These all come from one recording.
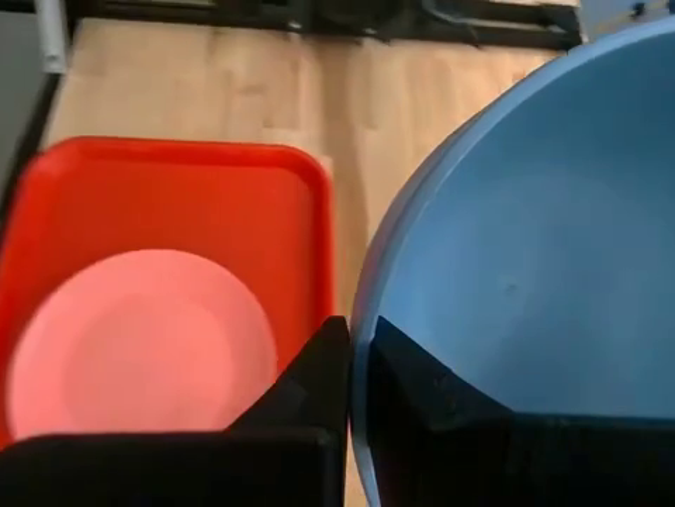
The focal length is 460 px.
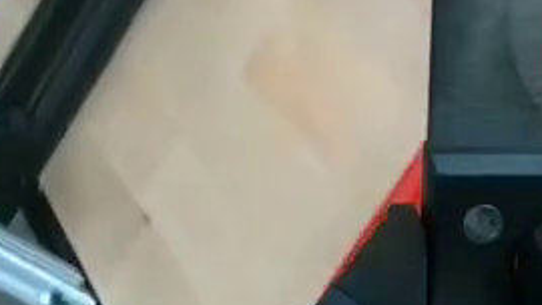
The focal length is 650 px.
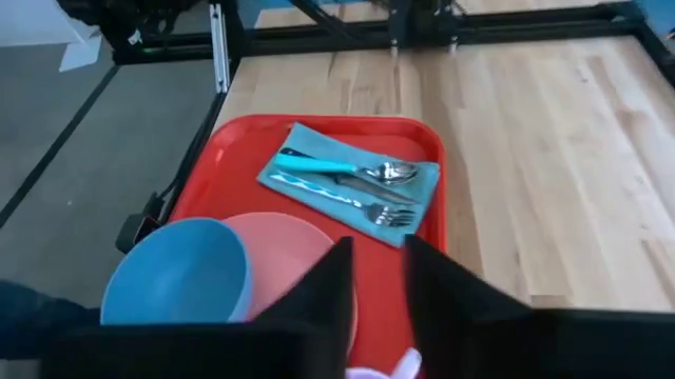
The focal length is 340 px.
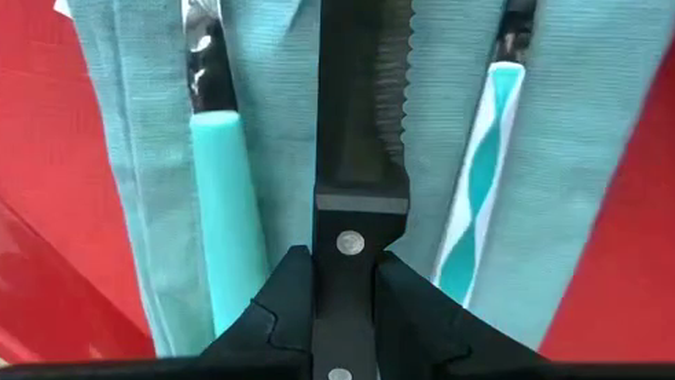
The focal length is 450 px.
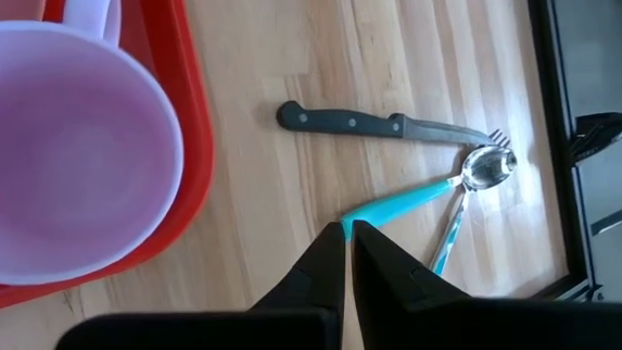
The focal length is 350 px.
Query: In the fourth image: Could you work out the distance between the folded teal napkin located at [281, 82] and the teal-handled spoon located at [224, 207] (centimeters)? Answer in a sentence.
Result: Measured in 3D, the distance from the folded teal napkin located at [281, 82] to the teal-handled spoon located at [224, 207] is 3.1 cm.
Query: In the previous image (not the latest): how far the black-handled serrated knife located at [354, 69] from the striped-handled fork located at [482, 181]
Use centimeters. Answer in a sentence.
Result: A string stretched from the black-handled serrated knife located at [354, 69] to the striped-handled fork located at [482, 181] would measure 4.2 cm.
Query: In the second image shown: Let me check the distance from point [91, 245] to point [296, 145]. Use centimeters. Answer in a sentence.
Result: Going straight from point [91, 245] to point [296, 145] covers 14.9 cm.
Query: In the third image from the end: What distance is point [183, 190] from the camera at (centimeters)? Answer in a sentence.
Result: In camera coordinates, point [183, 190] has a depth of 48.1 cm.
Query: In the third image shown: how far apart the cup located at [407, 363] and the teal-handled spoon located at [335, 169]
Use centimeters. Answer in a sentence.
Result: The cup located at [407, 363] and the teal-handled spoon located at [335, 169] are 26.2 cm apart.
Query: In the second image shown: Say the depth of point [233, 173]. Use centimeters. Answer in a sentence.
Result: From the look of it, point [233, 173] is 31.0 cm from the camera.
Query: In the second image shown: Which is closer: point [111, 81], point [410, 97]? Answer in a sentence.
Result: Between point [111, 81] and point [410, 97], the one closer to the camera is point [410, 97].
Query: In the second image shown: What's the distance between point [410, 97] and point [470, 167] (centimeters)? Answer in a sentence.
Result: The segment joining point [410, 97] and point [470, 167] has a length of 16.6 cm.
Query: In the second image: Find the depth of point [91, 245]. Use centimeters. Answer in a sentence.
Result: The estimated depth of point [91, 245] from the camera is 37.7 cm.
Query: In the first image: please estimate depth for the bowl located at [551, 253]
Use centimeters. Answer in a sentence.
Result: Measured from the camera, the bowl located at [551, 253] is 13.5 cm away.
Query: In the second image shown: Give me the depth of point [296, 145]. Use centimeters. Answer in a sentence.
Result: The distance between the camera and point [296, 145] comes out to 28.6 cm.
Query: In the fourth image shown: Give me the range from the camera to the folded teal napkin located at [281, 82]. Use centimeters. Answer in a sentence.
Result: The folded teal napkin located at [281, 82] has a depth from the camera of 9.7 cm.
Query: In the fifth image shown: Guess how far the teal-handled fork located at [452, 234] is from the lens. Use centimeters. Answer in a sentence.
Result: The distance between the camera and the teal-handled fork located at [452, 234] comes out to 31.7 cm.
